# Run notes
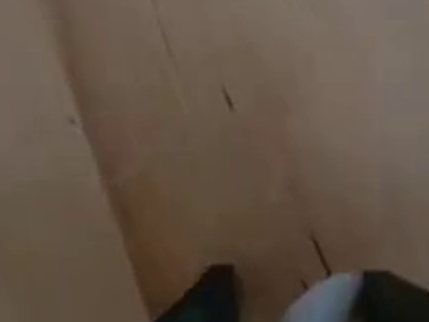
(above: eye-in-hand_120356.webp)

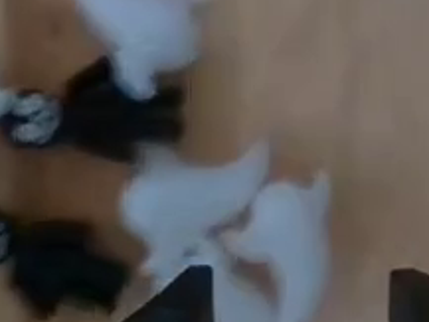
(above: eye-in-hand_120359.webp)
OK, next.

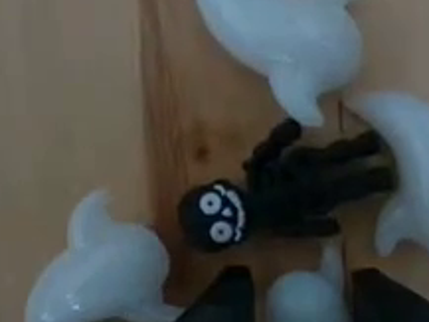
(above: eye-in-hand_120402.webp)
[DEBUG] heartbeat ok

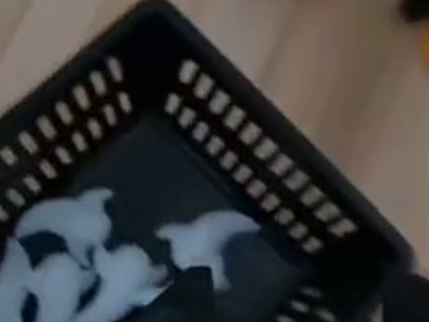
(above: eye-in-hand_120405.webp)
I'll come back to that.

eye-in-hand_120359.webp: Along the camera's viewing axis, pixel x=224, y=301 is 13.3cm out.
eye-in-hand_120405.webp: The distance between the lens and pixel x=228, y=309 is 22.3cm.
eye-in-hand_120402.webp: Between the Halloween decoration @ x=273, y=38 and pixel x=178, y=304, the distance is 4.6cm.
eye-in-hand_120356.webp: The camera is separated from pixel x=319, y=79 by 9.7cm.
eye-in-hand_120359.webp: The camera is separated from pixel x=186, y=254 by 13.0cm.
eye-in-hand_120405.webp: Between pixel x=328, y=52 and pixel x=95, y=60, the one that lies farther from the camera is pixel x=328, y=52.
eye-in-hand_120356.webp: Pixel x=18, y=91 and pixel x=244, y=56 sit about 3.3cm from each other.
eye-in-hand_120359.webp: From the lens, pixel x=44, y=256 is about 12.6cm away.
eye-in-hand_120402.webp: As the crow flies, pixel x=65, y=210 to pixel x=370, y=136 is 5.1cm.
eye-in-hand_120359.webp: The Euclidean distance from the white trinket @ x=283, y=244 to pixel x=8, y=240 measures 5.4cm.
